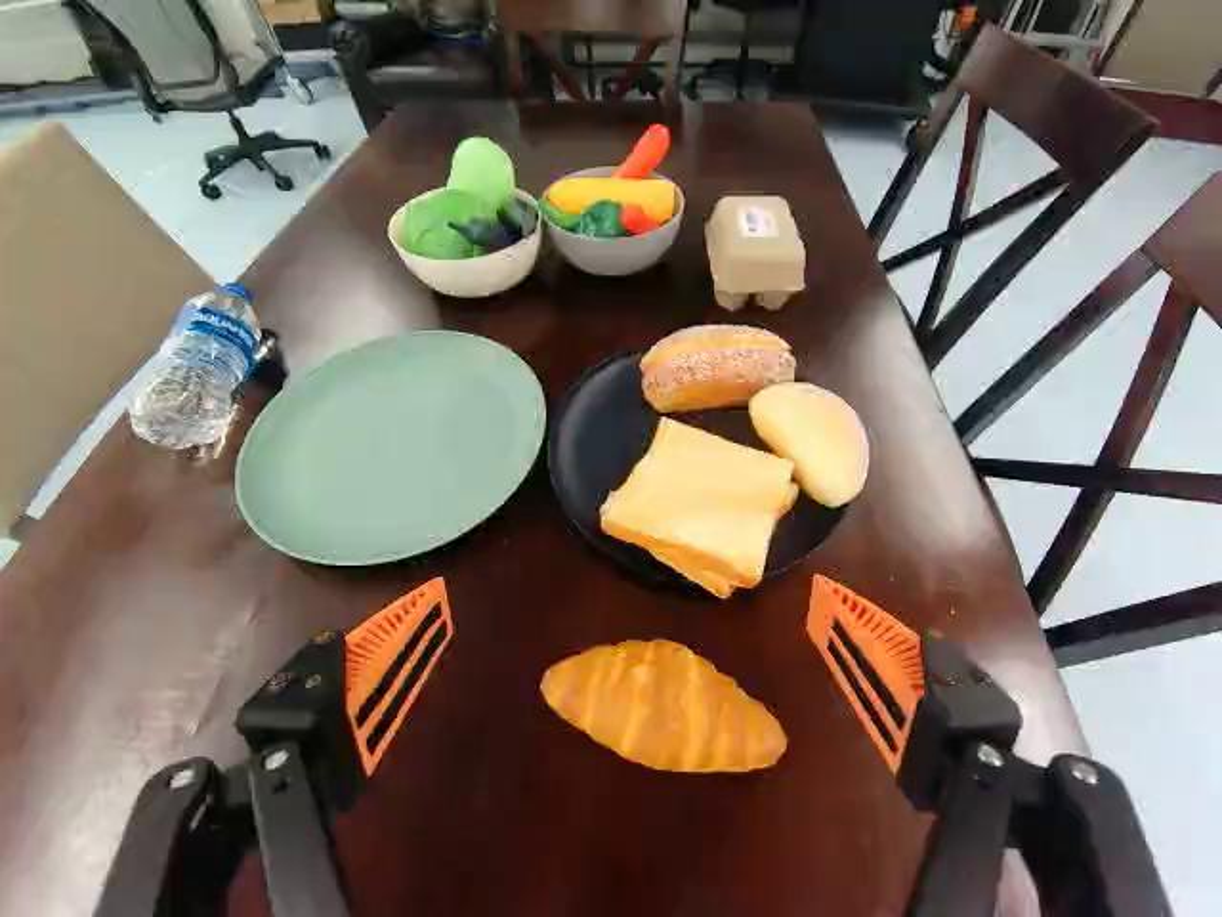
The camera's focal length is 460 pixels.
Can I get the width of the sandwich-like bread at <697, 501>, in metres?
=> 0.107 metres
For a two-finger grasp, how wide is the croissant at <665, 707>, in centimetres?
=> My estimate is 6.7 centimetres.
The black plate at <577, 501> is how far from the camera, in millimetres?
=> It's about 358 millimetres away.
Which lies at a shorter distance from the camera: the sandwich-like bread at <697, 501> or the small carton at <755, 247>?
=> I'd say the sandwich-like bread.
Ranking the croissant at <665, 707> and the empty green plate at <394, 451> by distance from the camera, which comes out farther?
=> The empty green plate is the farther one.
